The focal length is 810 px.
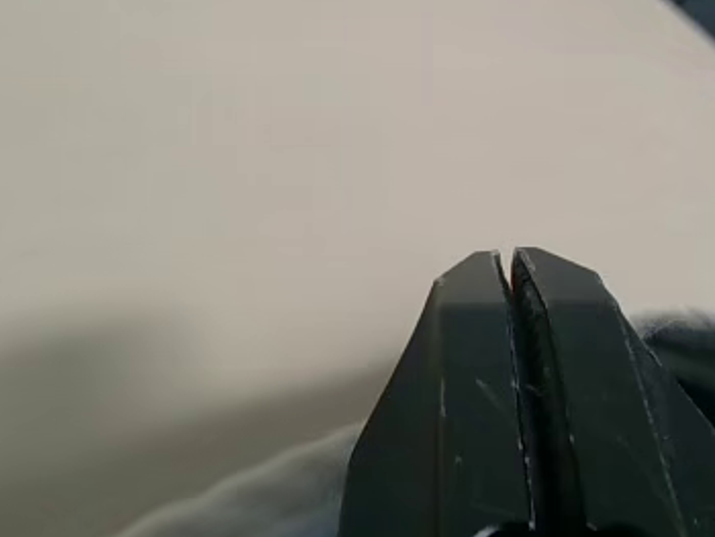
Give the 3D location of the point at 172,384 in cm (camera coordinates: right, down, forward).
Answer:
(-2.7, 1.7, 12.2)

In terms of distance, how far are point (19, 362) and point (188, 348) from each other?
25 millimetres

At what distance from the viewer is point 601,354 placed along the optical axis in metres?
0.071

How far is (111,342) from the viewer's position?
0.122 meters

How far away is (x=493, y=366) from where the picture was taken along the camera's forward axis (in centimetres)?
7.1

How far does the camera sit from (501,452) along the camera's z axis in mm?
63

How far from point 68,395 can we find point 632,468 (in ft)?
0.257

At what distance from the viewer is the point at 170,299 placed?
0.440ft

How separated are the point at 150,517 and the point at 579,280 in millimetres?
58

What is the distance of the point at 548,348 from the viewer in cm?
7.2

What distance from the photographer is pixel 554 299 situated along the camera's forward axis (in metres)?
0.078

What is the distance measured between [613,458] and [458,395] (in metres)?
0.014

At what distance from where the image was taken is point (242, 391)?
129 mm

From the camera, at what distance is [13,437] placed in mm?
104

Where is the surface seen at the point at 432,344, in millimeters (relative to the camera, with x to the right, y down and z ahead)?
(7, 7, 76)

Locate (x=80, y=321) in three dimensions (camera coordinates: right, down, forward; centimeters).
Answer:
(-4.0, 0.7, 12.2)

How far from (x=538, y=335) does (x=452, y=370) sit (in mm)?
10
